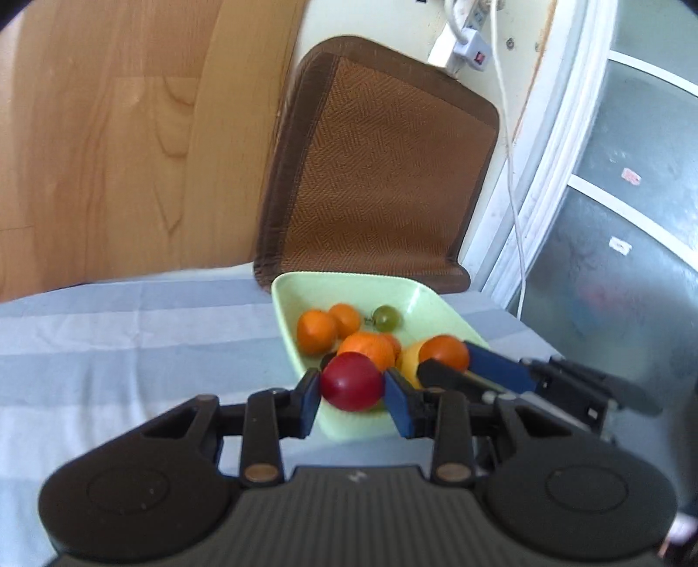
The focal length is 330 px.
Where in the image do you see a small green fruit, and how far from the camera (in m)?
(386,317), 0.326 m

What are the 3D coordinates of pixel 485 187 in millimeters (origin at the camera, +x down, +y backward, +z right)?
(-209, -548, 240)

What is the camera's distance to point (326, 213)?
389 mm

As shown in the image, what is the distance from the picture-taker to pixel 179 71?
0.704ft

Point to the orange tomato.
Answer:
(444, 352)

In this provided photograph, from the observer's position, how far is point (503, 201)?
0.56 metres

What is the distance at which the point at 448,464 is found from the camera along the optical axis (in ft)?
0.20

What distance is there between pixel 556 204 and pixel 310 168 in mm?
424

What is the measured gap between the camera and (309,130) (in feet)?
1.01

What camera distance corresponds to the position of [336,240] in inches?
16.65

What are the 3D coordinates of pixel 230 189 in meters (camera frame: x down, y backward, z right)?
(-0.120, -0.320, -0.137)

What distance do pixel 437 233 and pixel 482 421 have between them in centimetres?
47.0

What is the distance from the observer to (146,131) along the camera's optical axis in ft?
0.77

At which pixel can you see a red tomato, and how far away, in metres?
(352,382), 0.139 metres

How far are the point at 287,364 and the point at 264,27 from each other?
326 mm

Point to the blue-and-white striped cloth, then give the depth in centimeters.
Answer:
[109,349], 21.2 centimeters

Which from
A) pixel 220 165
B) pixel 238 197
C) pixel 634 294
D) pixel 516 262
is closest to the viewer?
pixel 220 165

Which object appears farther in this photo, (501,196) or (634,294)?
(501,196)

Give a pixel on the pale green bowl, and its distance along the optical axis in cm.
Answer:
[301, 288], 30.1 cm

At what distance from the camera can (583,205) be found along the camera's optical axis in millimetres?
441

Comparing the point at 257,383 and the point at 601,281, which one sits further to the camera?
the point at 601,281

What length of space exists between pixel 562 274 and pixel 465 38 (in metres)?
0.42
